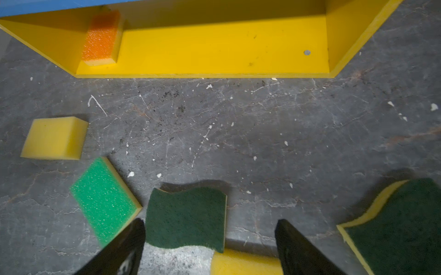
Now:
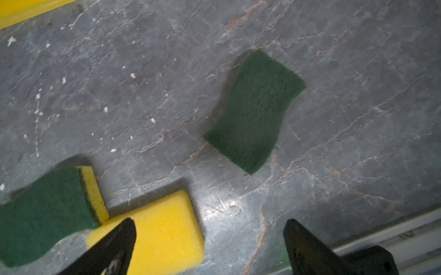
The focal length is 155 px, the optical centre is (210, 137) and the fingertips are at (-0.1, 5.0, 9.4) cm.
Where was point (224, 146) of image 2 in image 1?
[368, 250]
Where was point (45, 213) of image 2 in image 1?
[191, 217]
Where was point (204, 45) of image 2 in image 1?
[359, 146]
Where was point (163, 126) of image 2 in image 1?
[299, 195]
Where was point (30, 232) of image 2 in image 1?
[175, 225]
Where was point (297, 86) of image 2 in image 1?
out of view
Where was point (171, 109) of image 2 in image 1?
[311, 184]
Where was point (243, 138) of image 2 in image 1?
[393, 254]
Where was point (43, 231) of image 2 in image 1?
[184, 230]
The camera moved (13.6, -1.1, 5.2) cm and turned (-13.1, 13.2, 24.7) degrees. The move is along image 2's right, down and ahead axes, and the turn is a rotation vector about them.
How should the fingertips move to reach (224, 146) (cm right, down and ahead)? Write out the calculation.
Same point in image 1: (368, 250)
Lens distortion: small
Corrected for the turn = (368, 250) rotated by (13.1, -13.2, -24.7) degrees = (318, 141)
Parallax in x = 318 - 224 = 94 px
Pixels from centre = 318 - 210 = 108 px
Depth = (focal length · move right - pixels from centre · move ahead) / parallax = (155 · 13.6 - 108 · 5.2) / 94 = (2108 - 561.6) / 94 = 1546.4 / 94 = 16.5 cm
Right of the camera = (x - centre x) · depth / focal length = (224 - 210) · 16.5 / 155 = 1.5 cm
Down from the camera = (y - centre y) · depth / focal length = (146 - 137) · 16.5 / 155 = 1.0 cm
From the fingertips = (right, down, depth) - fingertips = (1.5, 1.0, 16.5) - (-0.1, 5.0, 9.4) = (1.6, -4.0, 7.1) cm
Would closing now pinch that exact spot? no
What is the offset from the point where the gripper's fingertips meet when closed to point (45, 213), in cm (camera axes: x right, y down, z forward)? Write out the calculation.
Same point in image 1: (191, 217)
Lens distortion: small
Corrected for the turn = (191, 217) rotated by (13.1, -13.2, -24.7) degrees = (184, 187)
Parallax in x = 184 - 45 = 139 px
Pixels from centre = 184 - 210 = -26 px
Depth = (focal length · move right - pixels from centre · move ahead) / parallax = (155 · 13.6 - (-26) · 5.2) / 139 = (2108 - (-135.2)) / 139 = 2243.2 / 139 = 16.1 cm
Right of the camera ≈ -17.3 cm
Down from the camera ≈ 7.5 cm
From the fingertips = (right, down, depth) - fingertips = (-17.3, 7.5, 16.1) - (-0.1, 5.0, 9.4) = (-17.2, 2.5, 6.7) cm
Would closing now pinch that exact spot? no
